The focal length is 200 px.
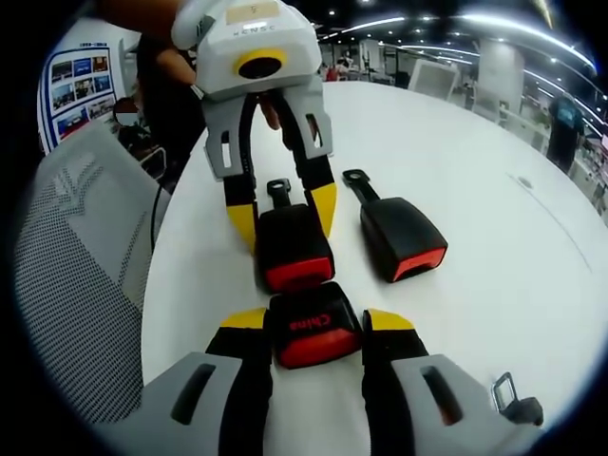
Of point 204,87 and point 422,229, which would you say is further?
point 422,229

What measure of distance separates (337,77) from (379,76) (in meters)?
1.179

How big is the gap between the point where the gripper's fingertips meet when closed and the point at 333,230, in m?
0.083

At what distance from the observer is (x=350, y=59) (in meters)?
4.190

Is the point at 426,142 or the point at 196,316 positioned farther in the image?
the point at 426,142

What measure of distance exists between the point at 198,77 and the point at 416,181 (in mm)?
251

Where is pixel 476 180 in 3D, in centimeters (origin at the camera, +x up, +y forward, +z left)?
(6.8, 22.4, -25.3)

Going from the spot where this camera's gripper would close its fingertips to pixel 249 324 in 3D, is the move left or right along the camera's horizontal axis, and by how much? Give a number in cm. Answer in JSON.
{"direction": "left", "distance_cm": 3.5}

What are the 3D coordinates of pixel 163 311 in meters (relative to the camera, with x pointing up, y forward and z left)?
(-0.079, 0.133, 0.133)

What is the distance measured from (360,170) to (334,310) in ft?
0.594

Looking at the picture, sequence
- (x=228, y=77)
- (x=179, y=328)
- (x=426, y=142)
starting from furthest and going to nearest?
(x=426, y=142), (x=179, y=328), (x=228, y=77)

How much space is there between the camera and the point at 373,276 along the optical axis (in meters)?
0.145

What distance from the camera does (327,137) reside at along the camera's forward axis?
0.478 ft

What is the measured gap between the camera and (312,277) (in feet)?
0.434

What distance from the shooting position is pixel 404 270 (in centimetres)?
12.7

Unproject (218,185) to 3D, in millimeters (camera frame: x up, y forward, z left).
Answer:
(57, 269, 137)

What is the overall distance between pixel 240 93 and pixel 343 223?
14.2 cm

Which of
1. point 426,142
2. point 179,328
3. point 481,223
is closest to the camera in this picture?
point 179,328

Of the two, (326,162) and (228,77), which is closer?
(228,77)

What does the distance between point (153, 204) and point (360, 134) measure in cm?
38.5

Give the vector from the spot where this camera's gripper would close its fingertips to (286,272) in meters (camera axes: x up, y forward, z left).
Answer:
(0.031, 0.001, 0.020)

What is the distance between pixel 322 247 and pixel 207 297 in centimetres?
10.5

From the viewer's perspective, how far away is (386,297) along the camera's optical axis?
0.131 meters

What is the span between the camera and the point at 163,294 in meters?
0.145

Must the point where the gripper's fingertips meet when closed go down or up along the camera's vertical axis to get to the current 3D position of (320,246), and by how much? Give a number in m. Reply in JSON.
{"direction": "up", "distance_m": 0.047}

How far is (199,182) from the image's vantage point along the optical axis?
0.940 ft

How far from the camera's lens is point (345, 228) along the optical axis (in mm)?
185
